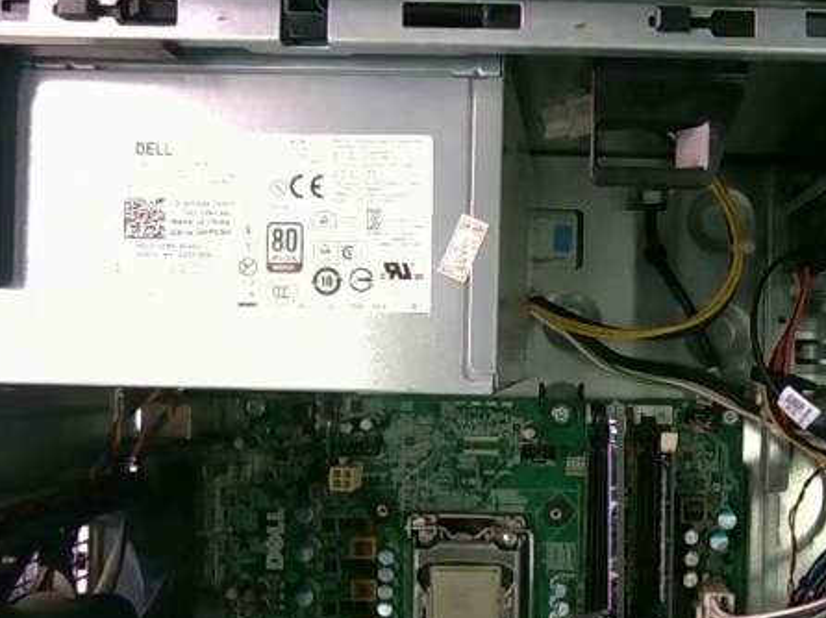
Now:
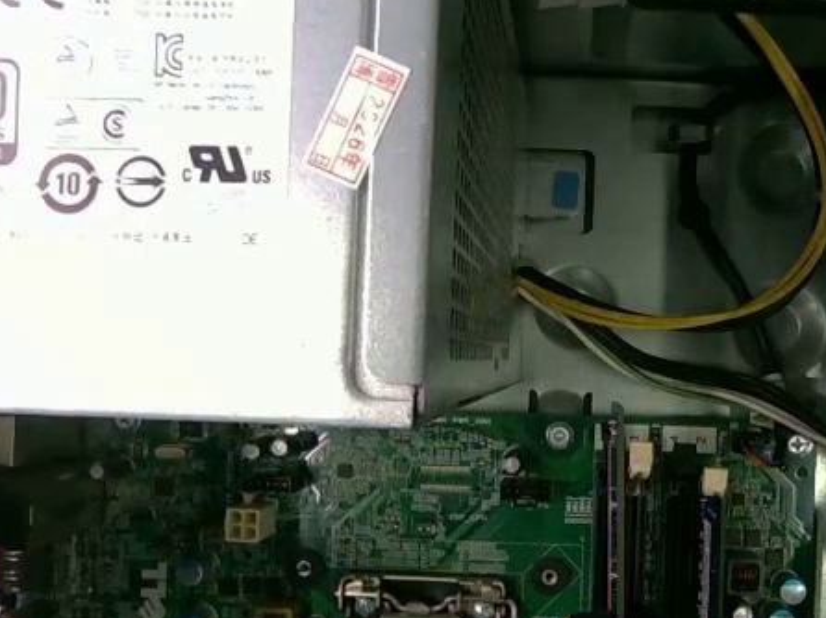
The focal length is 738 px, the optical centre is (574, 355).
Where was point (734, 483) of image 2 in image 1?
[685, 445]
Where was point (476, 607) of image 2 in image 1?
[505, 536]
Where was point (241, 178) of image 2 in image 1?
[409, 277]
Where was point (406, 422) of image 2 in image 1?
[489, 392]
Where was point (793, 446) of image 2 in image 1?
[726, 419]
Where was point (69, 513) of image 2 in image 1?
[218, 473]
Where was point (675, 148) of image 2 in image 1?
[641, 207]
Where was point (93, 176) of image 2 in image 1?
[338, 277]
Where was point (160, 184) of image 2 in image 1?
[370, 281]
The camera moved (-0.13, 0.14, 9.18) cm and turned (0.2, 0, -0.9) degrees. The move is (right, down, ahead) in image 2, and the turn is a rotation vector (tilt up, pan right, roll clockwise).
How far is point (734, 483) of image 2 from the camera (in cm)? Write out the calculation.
In image 1: (685, 445)
Lens distortion: small
Corrected for the turn = (685, 445) rotated by (-0.2, 0, 0.9) degrees = (684, 449)
Disparity in x = 684 - 734 = -50 px
Pixels from centre = 684 - 574 = 110 px
Depth = (focal length · move right - pixels from centre · move ahead) / disparity = (738 · (-0.13) - 110 · 9.18) / (-50) = (-95.94 - 1009.8) / (-50) = -1105.74 / (-50) = 22.1 cm
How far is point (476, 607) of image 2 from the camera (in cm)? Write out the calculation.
In image 1: (505, 536)
Lens distortion: small
Corrected for the turn = (505, 536) rotated by (-0.2, 0, 0.9) degrees = (502, 538)
Disparity in y = 538 - 607 = -69 px
Pixels from centre = 538 - 355 = 183 px
Depth = (focal length · move down - pixels from centre · move ahead) / disparity = (738 · 0.14 - 183 · 9.18) / (-69) = (103.32 - 1679.94) / (-69) = -1576.62 / (-69) = 22.8 cm
